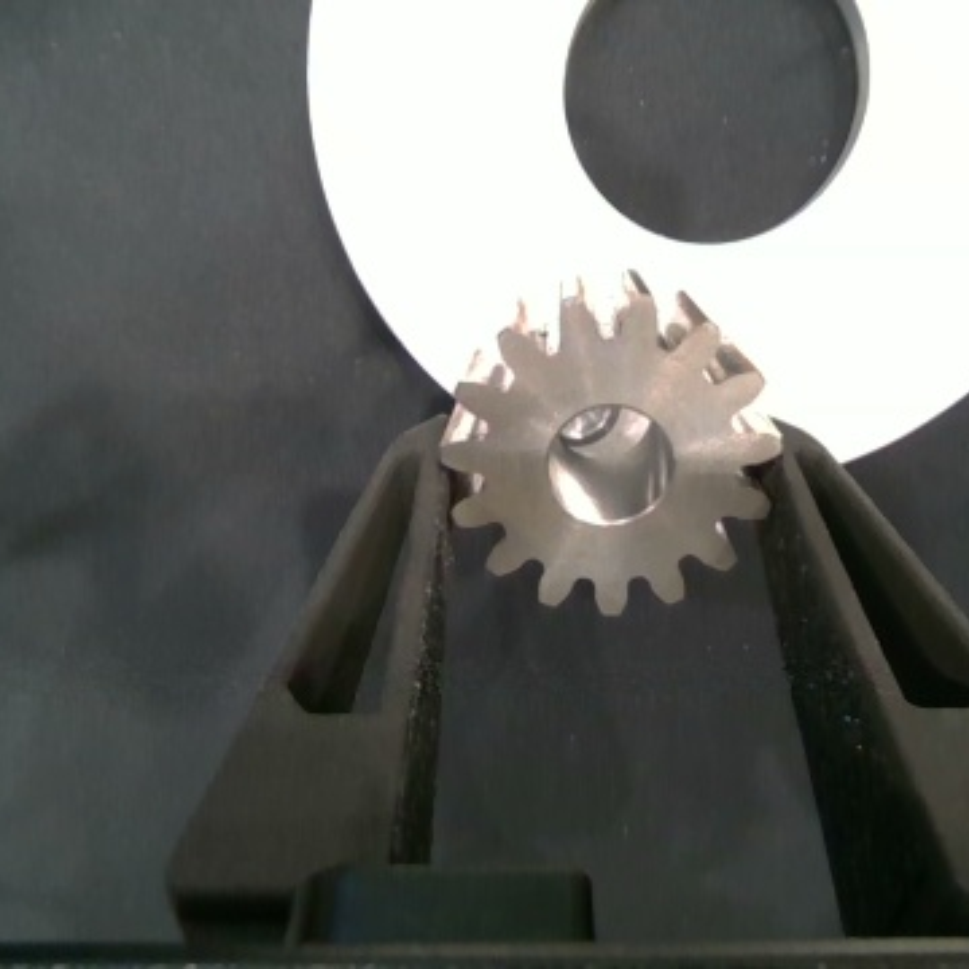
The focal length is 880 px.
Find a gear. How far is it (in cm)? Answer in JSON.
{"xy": [617, 469], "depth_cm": 11.4}
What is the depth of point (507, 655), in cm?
18.0
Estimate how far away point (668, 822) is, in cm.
18.6
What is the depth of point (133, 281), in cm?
16.7
